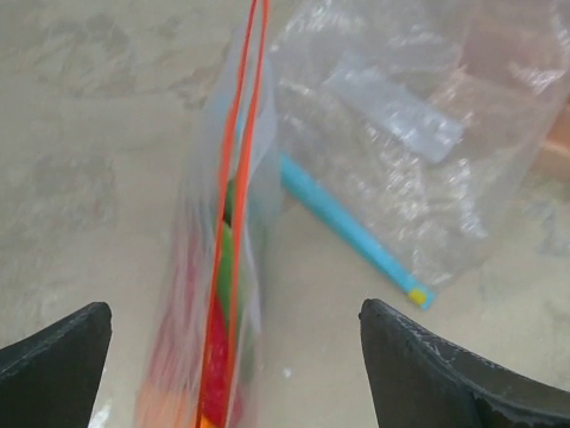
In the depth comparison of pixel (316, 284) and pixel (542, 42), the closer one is pixel (542, 42).
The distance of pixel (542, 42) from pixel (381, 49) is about 12 cm.
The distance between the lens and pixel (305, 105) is 43 cm.
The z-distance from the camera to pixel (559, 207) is 45 cm.
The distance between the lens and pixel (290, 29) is 43 cm.
